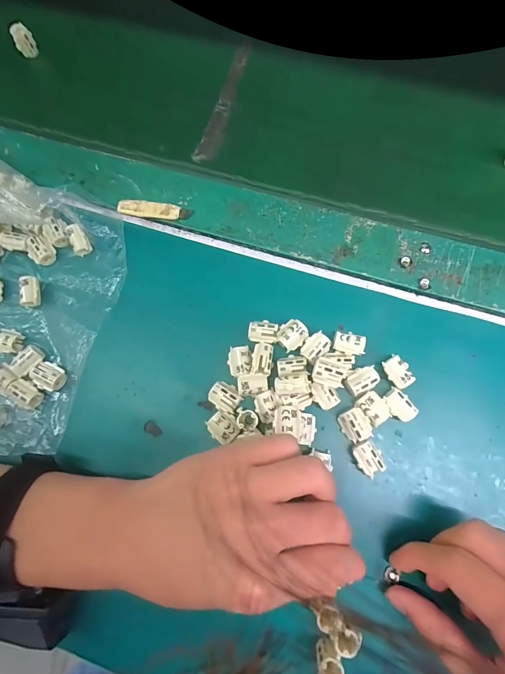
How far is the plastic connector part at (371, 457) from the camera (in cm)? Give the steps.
Edges: (357, 445), (373, 478)
Actual span across the view ≈ 2.5 cm
Span in pixels = √((373 − 357)² + (478 − 445)²) = 37 px
Focal length ≈ 350 px
Depth = focal length × actual span / span in pixels = 350 × 2.5 / 37 = 23.6 cm
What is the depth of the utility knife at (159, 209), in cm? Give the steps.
Edges: (117, 205), (190, 215)
Actual span across the view ≈ 6.2 cm
Span in pixels = √((190 − 117)² + (215 − 205)²) = 74 px
Depth = focal length × actual span / span in pixels = 350 × 6.2 / 74 = 29.3 cm
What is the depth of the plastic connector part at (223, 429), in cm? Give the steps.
Edges: (211, 416), (235, 439)
Actual span across the view ≈ 2.3 cm
Span in pixels = √((235 − 211)² + (439 − 416)²) = 33 px
Depth = focal length × actual span / span in pixels = 350 × 2.3 / 33 = 24.4 cm
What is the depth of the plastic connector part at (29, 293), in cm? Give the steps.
Edges: (29, 275), (29, 307)
Actual span across the view ≈ 2.5 cm
Span in pixels = 307 − 275 = 32 px
Depth = focal length × actual span / span in pixels = 350 × 2.5 / 32 = 27.3 cm
